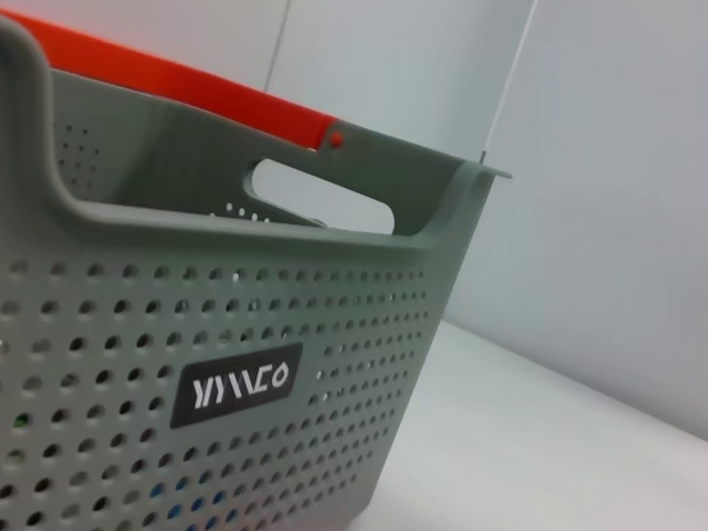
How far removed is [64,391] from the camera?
0.669 ft

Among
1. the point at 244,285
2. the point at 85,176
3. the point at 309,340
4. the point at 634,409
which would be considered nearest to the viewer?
the point at 244,285

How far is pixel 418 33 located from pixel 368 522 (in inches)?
18.25

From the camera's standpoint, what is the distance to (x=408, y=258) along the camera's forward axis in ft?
1.066

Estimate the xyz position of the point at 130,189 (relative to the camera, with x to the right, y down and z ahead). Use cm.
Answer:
(-14.5, -4.9, 50.8)

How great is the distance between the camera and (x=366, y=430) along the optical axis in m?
0.354

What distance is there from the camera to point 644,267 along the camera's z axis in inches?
32.40

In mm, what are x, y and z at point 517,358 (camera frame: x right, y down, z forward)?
(183, 104, 872)

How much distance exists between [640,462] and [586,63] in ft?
1.397

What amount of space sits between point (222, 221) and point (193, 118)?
30.7 cm

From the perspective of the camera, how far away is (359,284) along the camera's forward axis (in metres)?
0.299

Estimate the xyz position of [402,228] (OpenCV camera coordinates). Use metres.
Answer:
(0.027, -0.020, 0.431)

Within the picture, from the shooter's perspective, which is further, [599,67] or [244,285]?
[599,67]

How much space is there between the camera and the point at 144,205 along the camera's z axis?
518 mm

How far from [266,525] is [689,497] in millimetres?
427

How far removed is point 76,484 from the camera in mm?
217

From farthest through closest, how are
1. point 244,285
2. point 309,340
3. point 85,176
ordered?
point 85,176, point 309,340, point 244,285

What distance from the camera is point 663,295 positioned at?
815 millimetres

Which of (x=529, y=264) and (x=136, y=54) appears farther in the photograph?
(x=529, y=264)

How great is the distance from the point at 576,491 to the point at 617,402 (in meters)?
0.301

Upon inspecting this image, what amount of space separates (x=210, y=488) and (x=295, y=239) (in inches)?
3.61

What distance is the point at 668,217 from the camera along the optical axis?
0.809m
